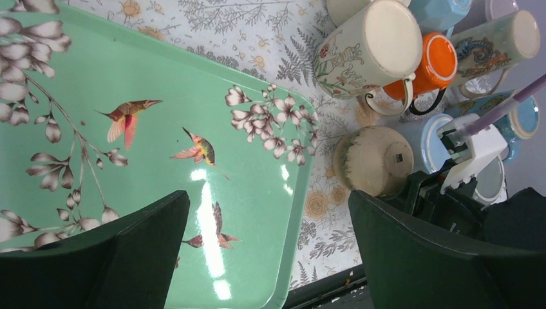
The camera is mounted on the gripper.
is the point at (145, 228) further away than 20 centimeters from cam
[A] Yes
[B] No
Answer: B
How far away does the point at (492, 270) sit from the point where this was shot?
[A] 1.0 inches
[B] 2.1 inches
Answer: B
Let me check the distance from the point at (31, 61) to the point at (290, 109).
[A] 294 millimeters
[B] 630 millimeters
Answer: A
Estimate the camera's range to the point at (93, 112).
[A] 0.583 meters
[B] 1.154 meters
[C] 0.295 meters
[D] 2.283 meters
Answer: C
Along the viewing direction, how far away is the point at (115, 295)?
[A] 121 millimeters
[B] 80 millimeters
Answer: B
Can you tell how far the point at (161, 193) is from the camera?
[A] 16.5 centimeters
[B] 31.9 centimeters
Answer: B
